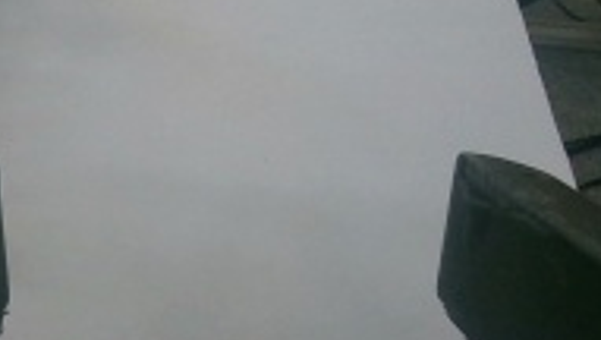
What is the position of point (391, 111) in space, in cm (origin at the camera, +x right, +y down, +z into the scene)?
(2.7, -1.8, 22.0)

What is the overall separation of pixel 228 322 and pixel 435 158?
82 millimetres

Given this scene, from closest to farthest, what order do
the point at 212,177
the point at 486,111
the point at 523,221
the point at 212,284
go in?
the point at 523,221 < the point at 212,284 < the point at 212,177 < the point at 486,111

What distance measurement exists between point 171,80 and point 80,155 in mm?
42

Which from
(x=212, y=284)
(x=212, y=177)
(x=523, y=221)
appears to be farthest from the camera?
(x=212, y=177)

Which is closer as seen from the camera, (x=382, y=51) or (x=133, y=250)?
(x=133, y=250)

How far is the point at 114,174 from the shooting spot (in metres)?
0.189

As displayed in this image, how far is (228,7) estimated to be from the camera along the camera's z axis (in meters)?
0.247

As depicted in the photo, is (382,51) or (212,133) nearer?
(212,133)

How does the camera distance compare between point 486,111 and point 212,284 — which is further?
point 486,111

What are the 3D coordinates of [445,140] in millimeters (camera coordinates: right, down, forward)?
(42, -9, 215)

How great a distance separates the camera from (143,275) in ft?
0.553

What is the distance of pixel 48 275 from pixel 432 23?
159mm

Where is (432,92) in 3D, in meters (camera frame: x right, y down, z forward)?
(0.040, -0.024, 0.228)

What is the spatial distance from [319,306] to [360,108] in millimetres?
74

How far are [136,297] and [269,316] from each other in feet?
0.107

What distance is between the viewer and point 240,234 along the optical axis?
0.595ft

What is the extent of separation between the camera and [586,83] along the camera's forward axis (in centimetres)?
144.5

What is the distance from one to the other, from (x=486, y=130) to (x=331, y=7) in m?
0.072

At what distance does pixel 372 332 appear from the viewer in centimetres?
16.7

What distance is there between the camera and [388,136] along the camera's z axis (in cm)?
21.3

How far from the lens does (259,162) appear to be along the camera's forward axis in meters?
0.199

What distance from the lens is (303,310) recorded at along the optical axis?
0.169 metres
